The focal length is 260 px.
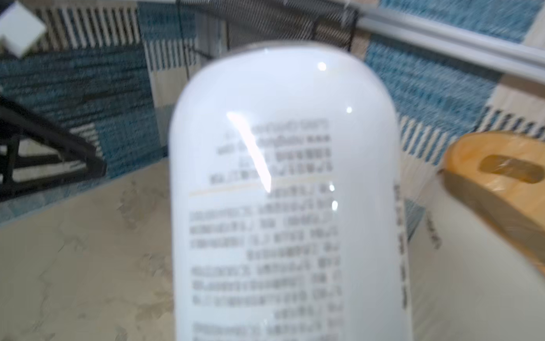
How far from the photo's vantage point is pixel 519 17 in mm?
325

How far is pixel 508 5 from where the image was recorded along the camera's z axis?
1.079ft

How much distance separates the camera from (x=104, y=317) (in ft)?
1.305

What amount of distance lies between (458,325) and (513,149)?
0.238 m

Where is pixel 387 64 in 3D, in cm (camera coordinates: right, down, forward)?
(20.6, -17.4, 46.0)

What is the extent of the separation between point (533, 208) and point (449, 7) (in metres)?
0.295

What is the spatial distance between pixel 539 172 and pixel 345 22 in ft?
1.173

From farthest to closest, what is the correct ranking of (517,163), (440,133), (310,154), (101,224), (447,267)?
1. (101,224)
2. (440,133)
3. (517,163)
4. (447,267)
5. (310,154)

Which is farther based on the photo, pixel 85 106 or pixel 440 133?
pixel 85 106

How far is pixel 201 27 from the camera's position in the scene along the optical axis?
706mm

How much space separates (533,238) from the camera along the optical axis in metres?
0.165

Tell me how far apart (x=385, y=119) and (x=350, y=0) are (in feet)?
1.592

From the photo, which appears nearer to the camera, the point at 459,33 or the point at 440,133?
the point at 459,33

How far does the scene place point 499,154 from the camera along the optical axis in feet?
1.082

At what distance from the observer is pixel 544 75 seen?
0.306 m

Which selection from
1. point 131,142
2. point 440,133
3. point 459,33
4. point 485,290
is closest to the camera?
point 485,290

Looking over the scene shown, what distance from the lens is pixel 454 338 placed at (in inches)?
9.40

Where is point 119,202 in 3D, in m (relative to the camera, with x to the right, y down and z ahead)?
(-0.317, 0.066, 0.581)

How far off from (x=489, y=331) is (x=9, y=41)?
44.7 cm

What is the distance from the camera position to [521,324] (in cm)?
18.1

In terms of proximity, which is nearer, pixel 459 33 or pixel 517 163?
pixel 517 163

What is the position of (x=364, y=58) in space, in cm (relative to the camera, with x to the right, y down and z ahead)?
(17.3, -19.1, 48.5)

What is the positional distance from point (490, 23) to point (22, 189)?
54.5 centimetres
